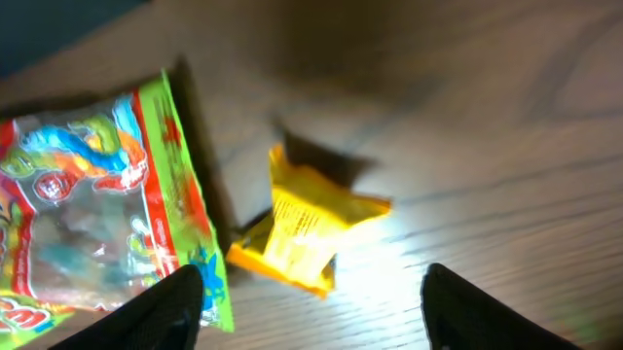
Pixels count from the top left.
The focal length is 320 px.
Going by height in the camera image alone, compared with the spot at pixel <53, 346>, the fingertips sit higher.
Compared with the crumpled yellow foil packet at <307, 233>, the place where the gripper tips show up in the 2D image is lower.
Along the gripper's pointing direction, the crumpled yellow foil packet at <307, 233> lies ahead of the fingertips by 51 mm.
